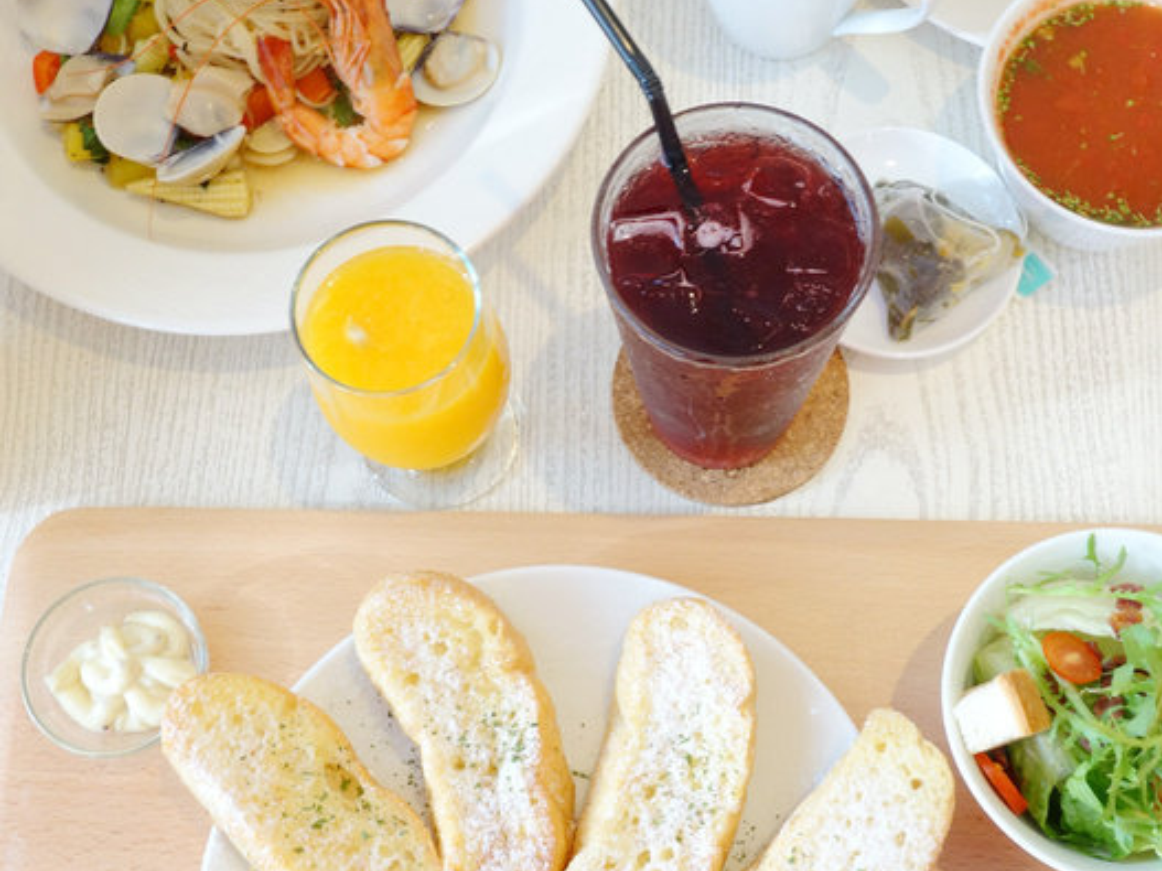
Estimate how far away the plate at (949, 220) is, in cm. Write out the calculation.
Endpoints: (918, 130), (918, 361)
True span ≈ 9.6 cm
Span in pixels = 361 − 130 = 231 px
Focal length ≈ 1540 px
Depth = focal length × true span / span in pixels = 1540 × 9.6 / 231 = 64.0 cm
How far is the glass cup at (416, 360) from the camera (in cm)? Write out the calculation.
Endpoints: (401, 222), (403, 501)
True span ≈ 10.3 cm
Span in pixels = √((403 − 401)² + (501 − 222)²) = 279 px
Depth = focal length × true span / span in pixels = 1540 × 10.3 / 279 = 56.9 cm
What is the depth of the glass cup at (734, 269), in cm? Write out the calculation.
Endpoints: (734, 104), (734, 471)
True span ≈ 13.2 cm
Span in pixels = 471 − 104 = 367 px
Depth = focal length × true span / span in pixels = 1540 × 13.2 / 367 = 55.4 cm
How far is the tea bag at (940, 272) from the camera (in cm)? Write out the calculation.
Endpoints: (906, 182), (906, 342)
True span ≈ 6.6 cm
Span in pixels = 342 − 182 = 160 px
Depth = focal length × true span / span in pixels = 1540 × 6.6 / 160 = 63.5 cm
